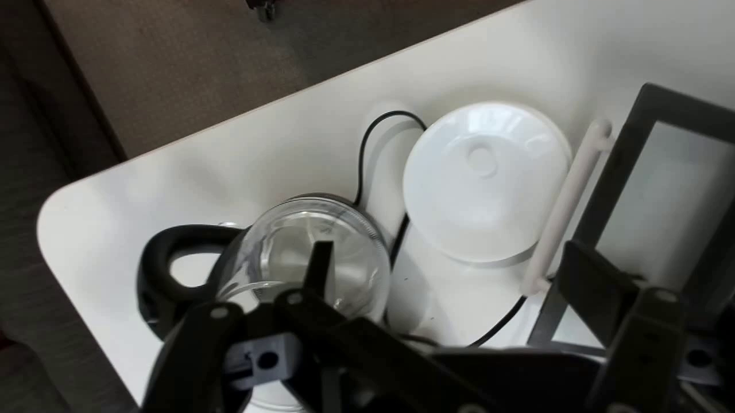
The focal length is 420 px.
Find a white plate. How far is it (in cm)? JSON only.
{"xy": [488, 161], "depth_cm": 44.3}
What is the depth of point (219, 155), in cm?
47.5
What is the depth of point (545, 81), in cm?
42.3
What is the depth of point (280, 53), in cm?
118.0
